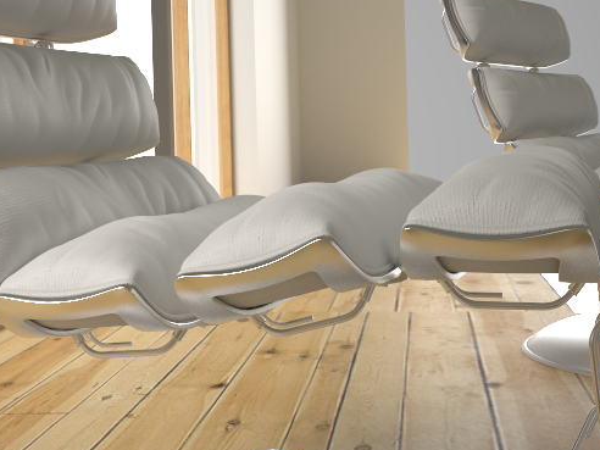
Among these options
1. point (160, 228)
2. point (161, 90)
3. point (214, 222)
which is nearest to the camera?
point (160, 228)

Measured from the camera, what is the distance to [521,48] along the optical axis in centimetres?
207

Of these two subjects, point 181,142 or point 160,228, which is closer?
point 160,228

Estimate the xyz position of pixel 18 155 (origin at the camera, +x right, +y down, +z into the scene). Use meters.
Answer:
(-0.28, -0.07, 1.06)

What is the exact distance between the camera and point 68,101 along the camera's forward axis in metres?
1.10

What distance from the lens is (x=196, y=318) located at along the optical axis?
0.89 meters

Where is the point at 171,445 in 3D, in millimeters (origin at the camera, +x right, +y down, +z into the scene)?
(-174, 294, 1482)

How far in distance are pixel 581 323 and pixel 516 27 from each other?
555 mm

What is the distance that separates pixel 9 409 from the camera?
1.69 meters

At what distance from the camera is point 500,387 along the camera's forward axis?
1.77m

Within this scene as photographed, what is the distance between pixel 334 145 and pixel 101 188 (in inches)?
255

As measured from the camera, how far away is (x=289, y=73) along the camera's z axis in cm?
690

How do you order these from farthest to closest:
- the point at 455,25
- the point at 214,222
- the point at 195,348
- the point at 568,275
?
the point at 195,348
the point at 455,25
the point at 214,222
the point at 568,275

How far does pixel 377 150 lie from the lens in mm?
7455

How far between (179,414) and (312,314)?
867 millimetres

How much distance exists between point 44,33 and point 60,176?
0.33m

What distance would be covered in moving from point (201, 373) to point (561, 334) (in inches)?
25.5

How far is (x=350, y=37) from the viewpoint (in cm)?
740

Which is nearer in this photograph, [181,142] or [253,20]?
[181,142]

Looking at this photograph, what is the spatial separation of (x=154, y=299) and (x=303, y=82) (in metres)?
6.73

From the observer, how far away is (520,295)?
2.68 meters

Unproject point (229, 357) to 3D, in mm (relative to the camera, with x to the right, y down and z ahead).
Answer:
(-131, 244, 2030)

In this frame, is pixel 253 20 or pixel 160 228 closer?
pixel 160 228
